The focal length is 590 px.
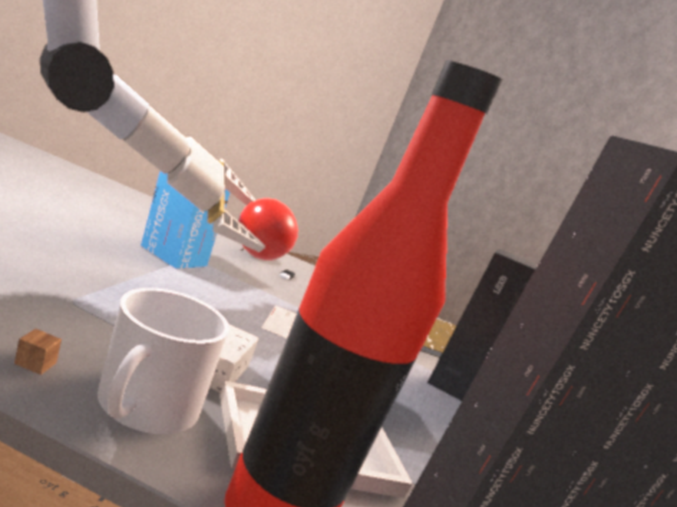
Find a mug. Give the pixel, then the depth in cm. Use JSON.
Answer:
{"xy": [165, 360], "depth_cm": 40.1}

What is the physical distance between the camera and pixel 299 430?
1.102 feet

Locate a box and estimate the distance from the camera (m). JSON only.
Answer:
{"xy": [178, 228], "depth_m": 0.744}

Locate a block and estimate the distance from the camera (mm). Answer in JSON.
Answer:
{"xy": [38, 351], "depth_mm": 424}

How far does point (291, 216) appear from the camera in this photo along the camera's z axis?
70.2 centimetres

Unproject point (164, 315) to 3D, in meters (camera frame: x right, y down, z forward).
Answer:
(-0.146, 0.052, 0.475)

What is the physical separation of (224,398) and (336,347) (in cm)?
20.5

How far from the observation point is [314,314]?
0.330 meters

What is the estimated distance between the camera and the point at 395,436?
1.841ft

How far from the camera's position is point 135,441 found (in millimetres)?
401

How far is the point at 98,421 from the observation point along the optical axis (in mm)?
405

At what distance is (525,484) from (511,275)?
0.307 m

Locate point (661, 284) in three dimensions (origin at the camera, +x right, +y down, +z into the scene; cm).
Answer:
(17.8, 2.0, 36.2)

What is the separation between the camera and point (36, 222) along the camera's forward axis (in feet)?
2.365

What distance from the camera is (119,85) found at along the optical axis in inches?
22.41
